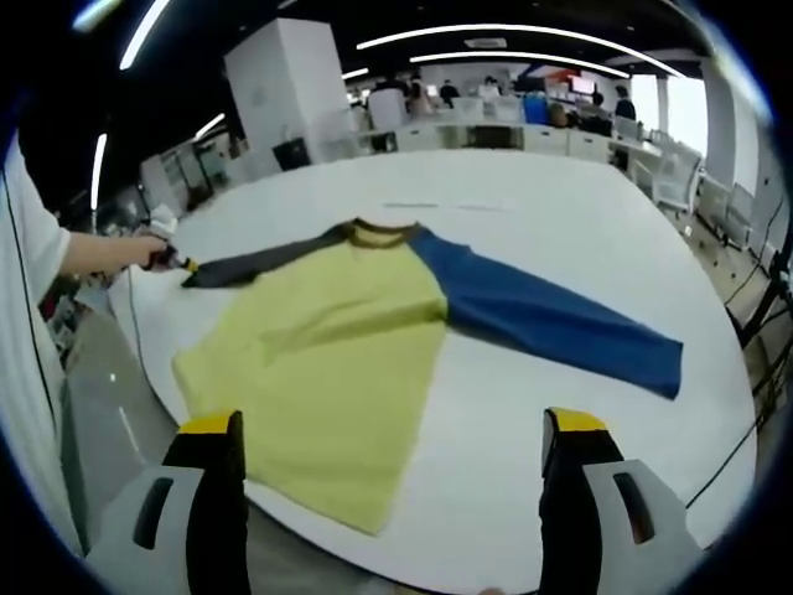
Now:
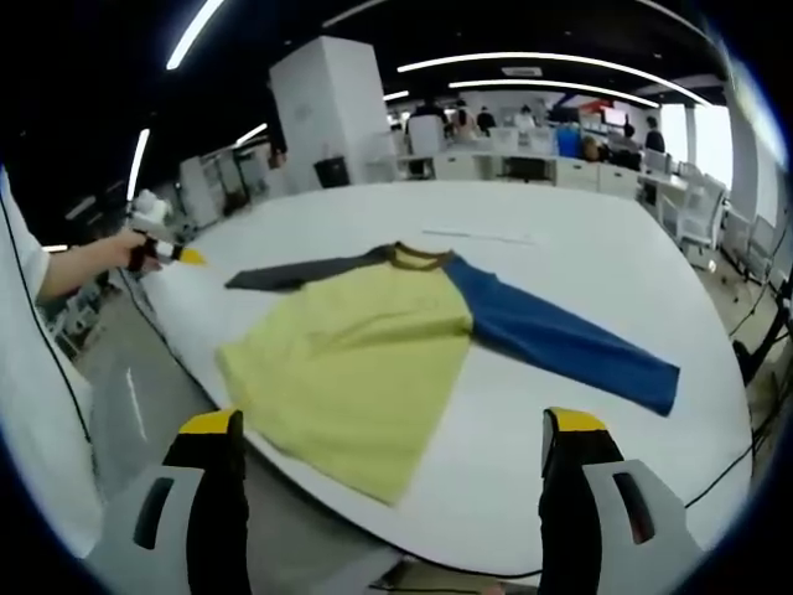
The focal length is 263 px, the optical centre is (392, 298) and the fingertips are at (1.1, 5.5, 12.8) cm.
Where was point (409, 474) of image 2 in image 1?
[391, 495]
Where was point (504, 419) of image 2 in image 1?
[492, 420]
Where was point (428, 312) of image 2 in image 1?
[395, 297]
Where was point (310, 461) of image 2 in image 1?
[278, 487]
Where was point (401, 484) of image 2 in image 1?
[382, 509]
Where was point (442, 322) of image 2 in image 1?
[413, 307]
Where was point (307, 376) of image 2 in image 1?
[268, 383]
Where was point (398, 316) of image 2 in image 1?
[362, 304]
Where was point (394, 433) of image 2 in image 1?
[367, 448]
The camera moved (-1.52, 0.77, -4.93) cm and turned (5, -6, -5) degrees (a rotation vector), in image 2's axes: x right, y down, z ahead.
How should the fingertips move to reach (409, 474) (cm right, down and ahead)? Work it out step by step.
Same point in image 1: (391, 495)
Lens distortion: too large to triangulate
Estimated depth ≈ 19.9 cm
Right of the camera ≈ 1.6 cm
Down from the camera ≈ 15.9 cm
From the fingertips = (right, down, depth) - fingertips = (1.6, 15.9, 19.9) - (1.1, 5.5, 12.8) = (0.5, 10.4, 7.1) cm
Between the fingers? no
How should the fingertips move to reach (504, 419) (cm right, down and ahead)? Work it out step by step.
Same point in image 1: (492, 420)
Lens distortion: large, but it mostly cancels out here
With the camera's turn undone = (492, 420) rotated by (-5, 6, 5) degrees = (517, 466)
Disparity in y = 466 - 419 = 47 px
Pixels from centre = 466 - 298 = 168 px
Depth = (focal length * move down - pixels from centre * move ahead) / disparity = (263 * 0.77 - 168 * (-4.93)) / 47 = (202.51 - (-828.24)) / 47 = 1030.75 / 47 = 21.9 cm
Right of the camera ≈ 10.9 cm
Down from the camera ≈ 11.8 cm
From the fingertips = (right, down, depth) - fingertips = (10.9, 11.8, 21.9) - (1.1, 5.5, 12.8) = (9.8, 6.3, 9.1) cm
Between the fingers? no
